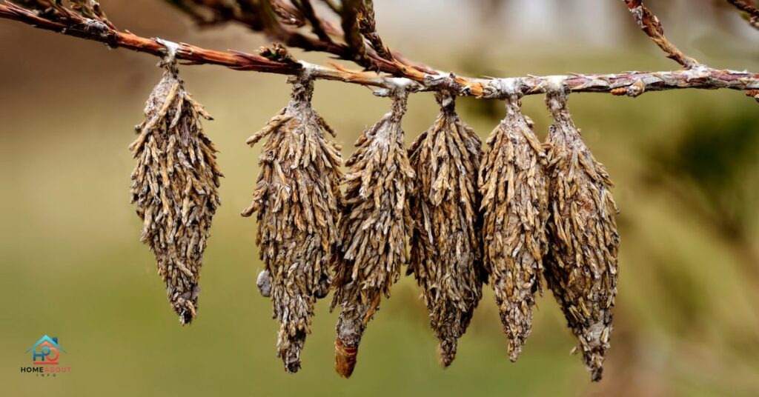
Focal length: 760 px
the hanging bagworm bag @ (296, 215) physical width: 14 mm
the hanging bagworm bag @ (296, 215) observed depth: 114 mm
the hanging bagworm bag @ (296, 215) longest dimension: 45 mm
